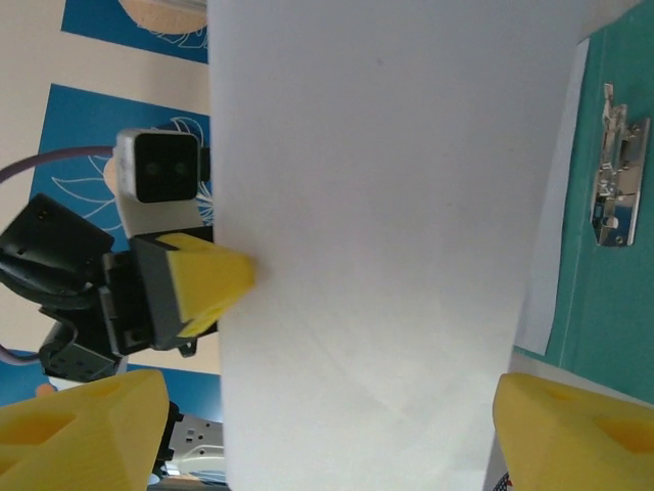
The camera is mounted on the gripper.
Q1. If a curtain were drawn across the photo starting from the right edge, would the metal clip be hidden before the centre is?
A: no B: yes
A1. B

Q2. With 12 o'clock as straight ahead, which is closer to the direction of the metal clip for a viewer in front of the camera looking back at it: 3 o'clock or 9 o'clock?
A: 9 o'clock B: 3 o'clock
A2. A

